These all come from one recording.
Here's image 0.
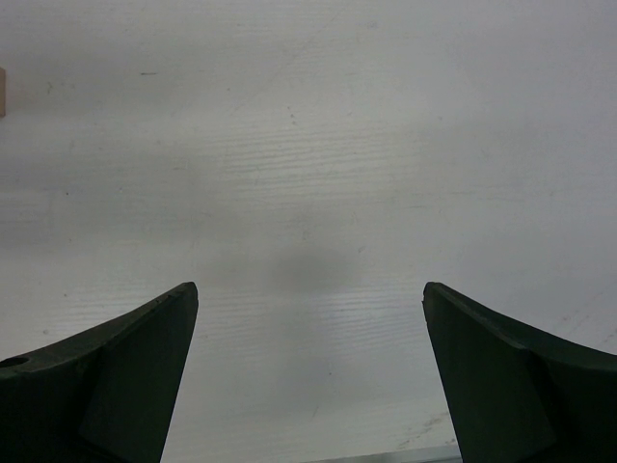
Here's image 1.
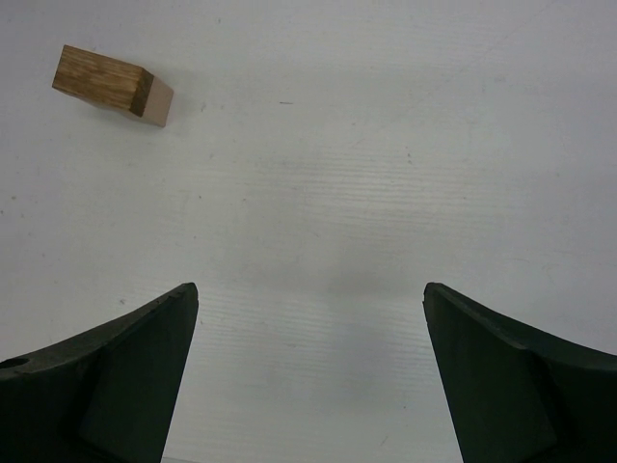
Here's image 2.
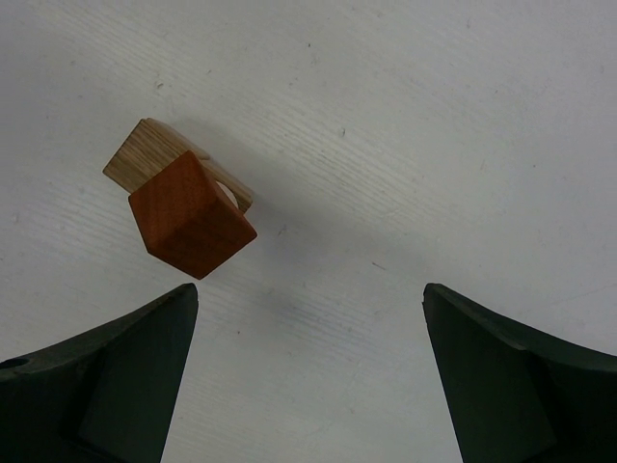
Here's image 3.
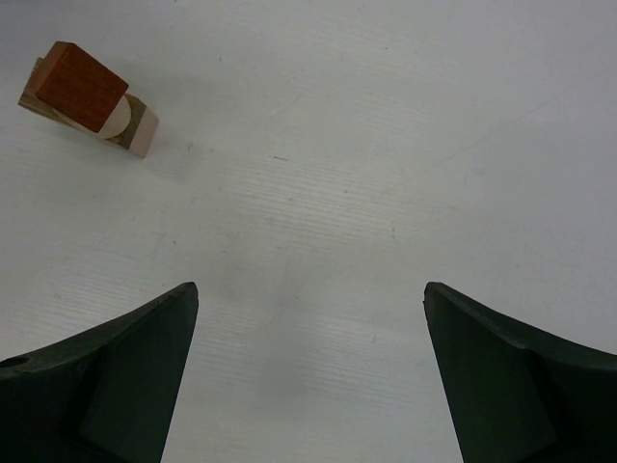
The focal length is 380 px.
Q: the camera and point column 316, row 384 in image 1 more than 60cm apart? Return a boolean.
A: False
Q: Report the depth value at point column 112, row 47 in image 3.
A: Roughly 25.4cm
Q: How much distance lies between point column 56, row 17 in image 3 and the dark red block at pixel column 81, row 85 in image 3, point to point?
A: Roughly 13.1cm
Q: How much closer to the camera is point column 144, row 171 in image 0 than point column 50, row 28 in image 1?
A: 5.0cm
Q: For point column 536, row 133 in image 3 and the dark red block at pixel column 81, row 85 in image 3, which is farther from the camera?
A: Point column 536, row 133 in image 3
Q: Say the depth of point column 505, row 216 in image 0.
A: Roughly 25.6cm
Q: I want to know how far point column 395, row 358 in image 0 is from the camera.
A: Roughly 25.5cm
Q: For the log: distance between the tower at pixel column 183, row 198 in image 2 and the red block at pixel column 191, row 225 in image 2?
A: Roughly 1.0cm
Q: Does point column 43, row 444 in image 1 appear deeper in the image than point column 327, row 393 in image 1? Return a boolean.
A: False
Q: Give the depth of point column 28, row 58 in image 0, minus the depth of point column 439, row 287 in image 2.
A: 9.7cm
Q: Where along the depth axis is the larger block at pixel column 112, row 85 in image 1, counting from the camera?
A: Roughly 23.9cm
